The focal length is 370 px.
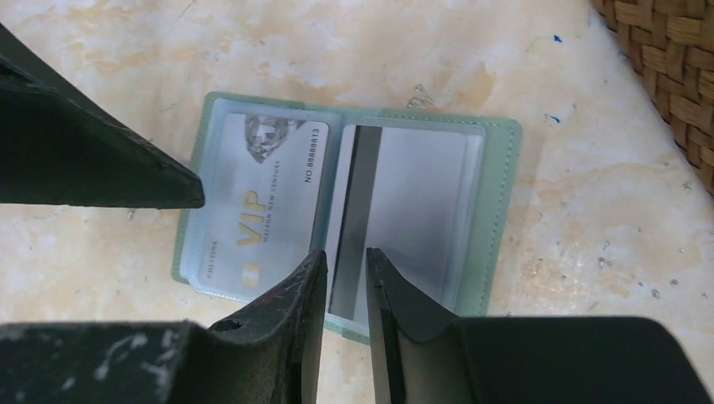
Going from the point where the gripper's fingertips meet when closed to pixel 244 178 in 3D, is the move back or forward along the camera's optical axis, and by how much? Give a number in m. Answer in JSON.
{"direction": "forward", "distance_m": 0.026}

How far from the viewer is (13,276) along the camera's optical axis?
23.4cm

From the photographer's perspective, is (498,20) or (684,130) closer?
(684,130)

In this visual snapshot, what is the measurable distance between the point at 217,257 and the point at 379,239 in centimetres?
8.0

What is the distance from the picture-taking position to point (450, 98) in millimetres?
163

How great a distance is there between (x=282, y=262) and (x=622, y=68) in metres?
0.165

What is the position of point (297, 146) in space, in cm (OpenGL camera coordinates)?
(-2.8, 2.7, -16.8)

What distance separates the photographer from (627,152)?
0.143 m

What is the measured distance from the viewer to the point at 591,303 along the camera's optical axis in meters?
0.144

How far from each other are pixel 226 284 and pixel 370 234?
7.5 centimetres

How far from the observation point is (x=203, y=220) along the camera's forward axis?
17.9 centimetres

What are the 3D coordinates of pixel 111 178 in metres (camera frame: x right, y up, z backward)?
(-0.088, 0.009, -0.129)

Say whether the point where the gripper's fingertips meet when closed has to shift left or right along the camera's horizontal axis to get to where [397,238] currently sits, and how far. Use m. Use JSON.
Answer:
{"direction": "right", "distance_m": 0.021}

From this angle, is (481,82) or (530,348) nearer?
(530,348)

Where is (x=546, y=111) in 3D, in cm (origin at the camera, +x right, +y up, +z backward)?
(7.9, 3.9, -15.2)

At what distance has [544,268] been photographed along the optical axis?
14.9 centimetres

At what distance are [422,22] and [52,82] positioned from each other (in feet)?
0.475

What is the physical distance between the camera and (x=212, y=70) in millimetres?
199

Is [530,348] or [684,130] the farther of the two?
[684,130]

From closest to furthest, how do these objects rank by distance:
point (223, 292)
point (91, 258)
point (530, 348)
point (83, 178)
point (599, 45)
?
1. point (530, 348)
2. point (83, 178)
3. point (599, 45)
4. point (223, 292)
5. point (91, 258)

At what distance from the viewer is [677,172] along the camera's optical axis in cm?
13.8

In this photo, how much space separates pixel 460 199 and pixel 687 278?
3.49 inches

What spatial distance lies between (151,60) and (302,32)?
0.097m

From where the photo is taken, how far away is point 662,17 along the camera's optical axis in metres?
0.115

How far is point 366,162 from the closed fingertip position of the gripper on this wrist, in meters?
0.040

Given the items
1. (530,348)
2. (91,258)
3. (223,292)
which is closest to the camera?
(530,348)

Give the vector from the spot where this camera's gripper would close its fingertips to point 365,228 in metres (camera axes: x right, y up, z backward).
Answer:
(0.008, 0.010, -0.008)
